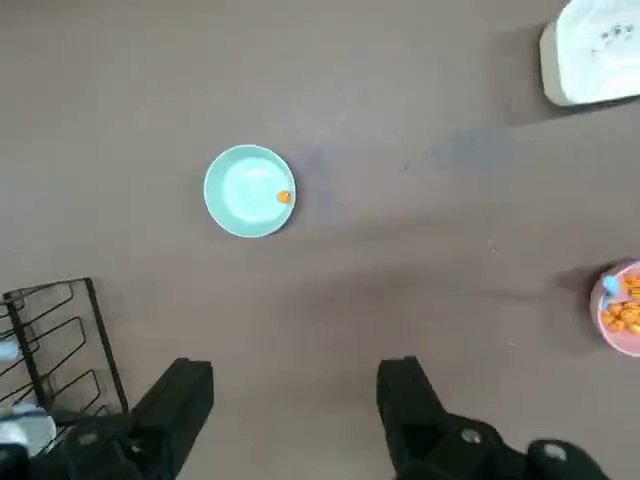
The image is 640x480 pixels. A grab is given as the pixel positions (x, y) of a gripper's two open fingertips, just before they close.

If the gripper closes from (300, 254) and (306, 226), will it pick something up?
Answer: No

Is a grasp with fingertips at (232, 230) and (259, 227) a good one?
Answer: No

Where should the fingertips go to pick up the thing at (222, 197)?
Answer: [[241, 139], [247, 164]]

